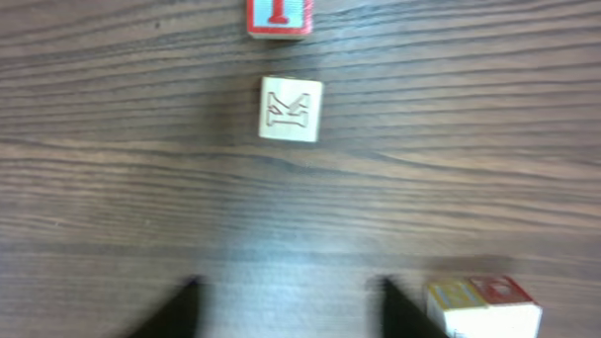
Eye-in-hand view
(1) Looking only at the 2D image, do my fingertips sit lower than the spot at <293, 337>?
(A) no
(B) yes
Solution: (A)
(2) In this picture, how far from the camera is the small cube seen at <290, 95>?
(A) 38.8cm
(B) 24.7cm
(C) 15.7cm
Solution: (C)
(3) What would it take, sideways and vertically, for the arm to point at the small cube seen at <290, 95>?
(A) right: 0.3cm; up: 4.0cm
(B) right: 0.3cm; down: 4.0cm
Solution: (A)
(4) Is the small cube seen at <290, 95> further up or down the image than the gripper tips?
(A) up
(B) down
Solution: (A)
